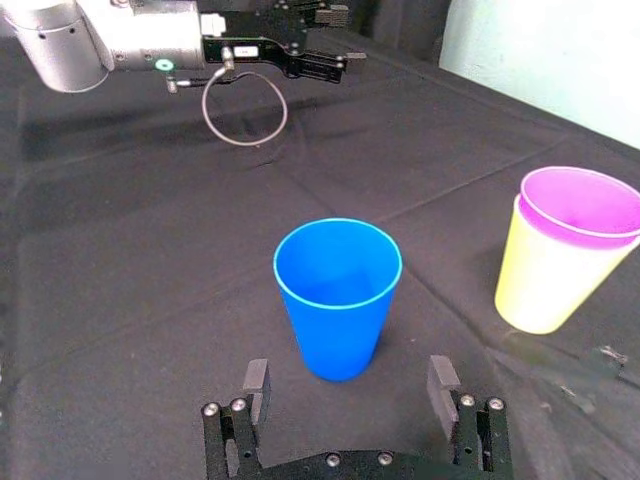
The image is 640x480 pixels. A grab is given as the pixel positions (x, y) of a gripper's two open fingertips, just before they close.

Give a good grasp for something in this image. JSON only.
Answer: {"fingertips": [[259, 296], [415, 298]]}

